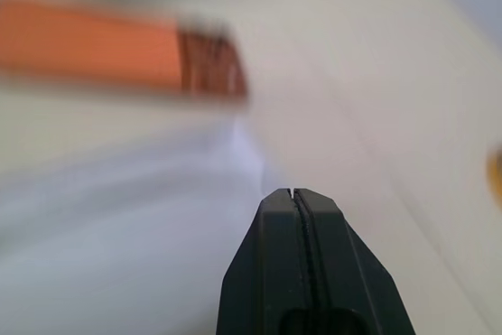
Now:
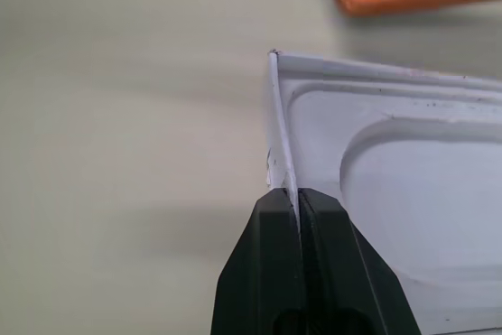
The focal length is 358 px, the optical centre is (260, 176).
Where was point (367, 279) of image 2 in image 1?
on the gripper
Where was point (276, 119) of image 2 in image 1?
out of view
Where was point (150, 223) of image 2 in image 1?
out of view
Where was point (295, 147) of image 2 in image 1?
out of view
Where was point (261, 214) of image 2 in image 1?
on the gripper
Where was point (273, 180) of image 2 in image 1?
out of view
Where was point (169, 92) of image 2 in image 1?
out of view
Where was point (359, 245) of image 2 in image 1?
on the gripper
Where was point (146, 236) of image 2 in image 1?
out of view
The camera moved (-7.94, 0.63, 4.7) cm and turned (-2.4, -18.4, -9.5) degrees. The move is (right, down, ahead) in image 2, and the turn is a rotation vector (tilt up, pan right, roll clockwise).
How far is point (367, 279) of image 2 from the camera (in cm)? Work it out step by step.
Match in image 1: it moves with the camera, so can't triangulate
Depth by eye ≈ 6.4 cm
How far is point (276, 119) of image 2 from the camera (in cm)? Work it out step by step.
Match in image 1: out of view, so can't triangulate
Depth by eye ≈ 10.4 cm
